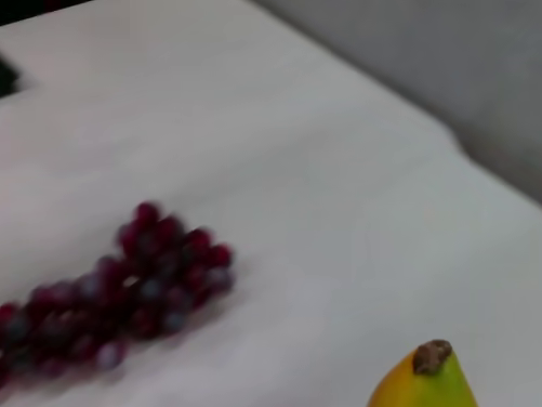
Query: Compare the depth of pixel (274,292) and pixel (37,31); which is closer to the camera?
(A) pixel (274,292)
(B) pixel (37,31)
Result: A
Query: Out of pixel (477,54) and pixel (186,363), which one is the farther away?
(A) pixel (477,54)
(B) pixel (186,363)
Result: A
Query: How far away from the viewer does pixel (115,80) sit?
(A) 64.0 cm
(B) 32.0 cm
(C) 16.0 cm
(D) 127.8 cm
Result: A
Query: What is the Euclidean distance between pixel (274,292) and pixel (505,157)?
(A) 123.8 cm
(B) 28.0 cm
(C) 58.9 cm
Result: B
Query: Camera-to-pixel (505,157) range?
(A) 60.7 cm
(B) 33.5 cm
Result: A
